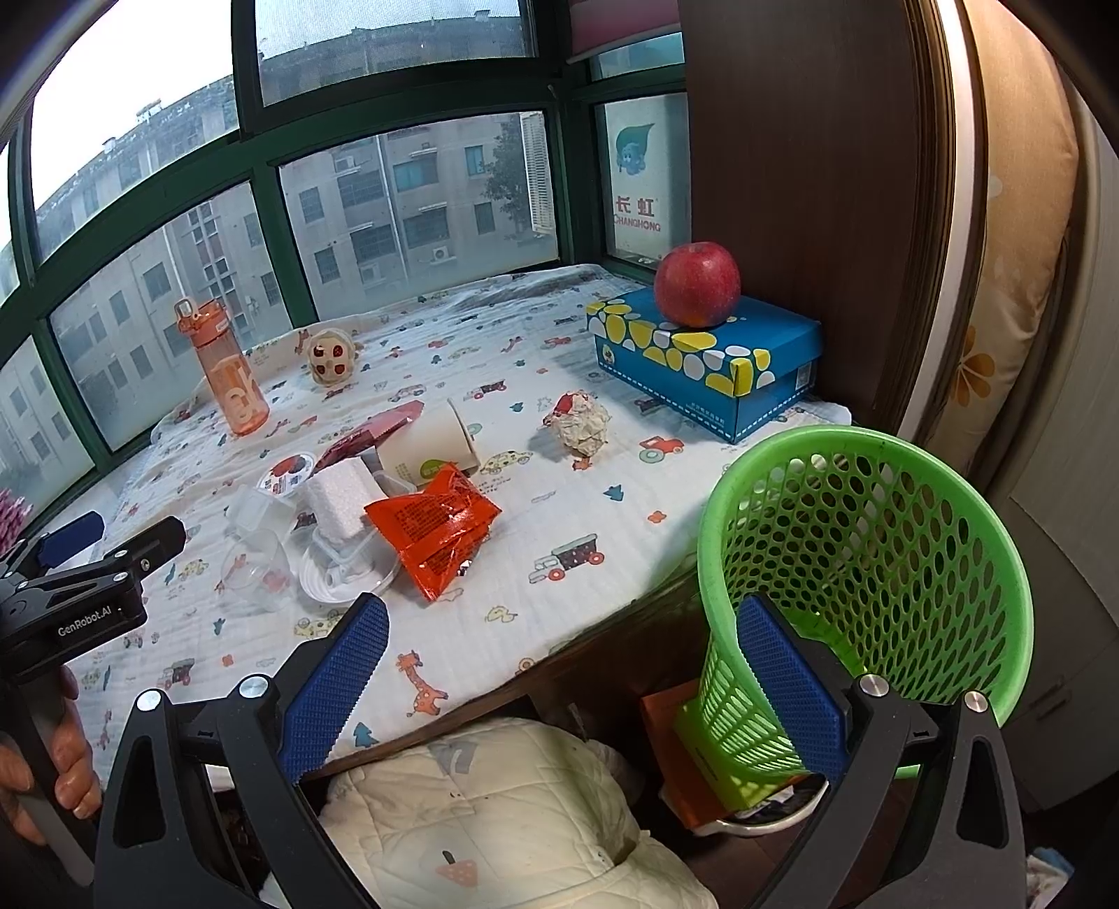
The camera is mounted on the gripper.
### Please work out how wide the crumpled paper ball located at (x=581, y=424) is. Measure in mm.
58 millimeters.

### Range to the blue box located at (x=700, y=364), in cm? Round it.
36 centimeters.

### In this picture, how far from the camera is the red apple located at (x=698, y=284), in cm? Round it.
35 centimeters.

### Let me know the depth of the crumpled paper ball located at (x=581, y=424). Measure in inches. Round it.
15 inches.

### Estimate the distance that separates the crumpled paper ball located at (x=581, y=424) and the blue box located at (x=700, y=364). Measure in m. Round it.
0.12 meters.

